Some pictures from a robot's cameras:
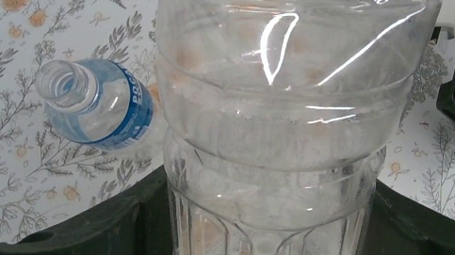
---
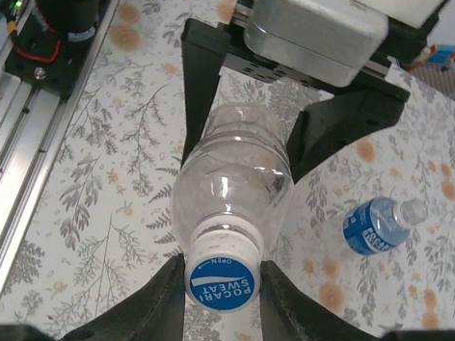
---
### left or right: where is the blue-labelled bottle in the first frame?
left

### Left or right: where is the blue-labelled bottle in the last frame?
right

